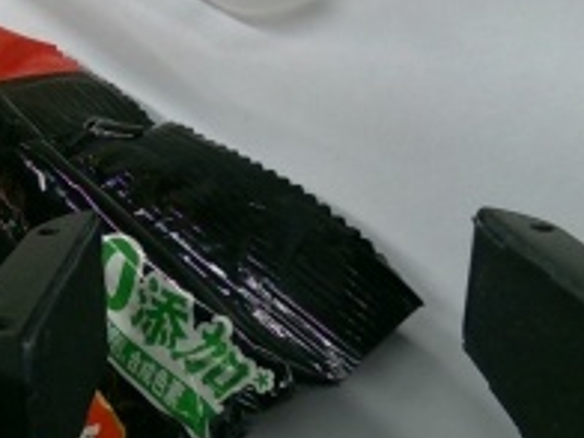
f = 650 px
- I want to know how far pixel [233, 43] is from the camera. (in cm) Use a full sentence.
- Looking through the camera, pixel [233, 43] is about 17.1 cm away.
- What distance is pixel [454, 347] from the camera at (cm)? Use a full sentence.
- From the lens, pixel [454, 347] is about 12.5 cm away.
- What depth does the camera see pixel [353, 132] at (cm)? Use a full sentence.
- Pixel [353, 132] has a depth from the camera of 15.1 cm.
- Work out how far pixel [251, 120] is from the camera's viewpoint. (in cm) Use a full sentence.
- The image puts pixel [251, 120] at a depth of 15.9 cm.
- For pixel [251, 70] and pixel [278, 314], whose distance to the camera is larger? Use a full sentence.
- Ranking pixel [251, 70] and pixel [278, 314] by depth, the farther comes out as pixel [251, 70].
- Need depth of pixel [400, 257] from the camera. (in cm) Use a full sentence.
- The distance between the lens and pixel [400, 257] is 13.5 cm.
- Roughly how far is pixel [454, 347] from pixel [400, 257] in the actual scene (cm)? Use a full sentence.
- The 3D distance between pixel [454, 347] and pixel [400, 257] comes to 2.1 cm.
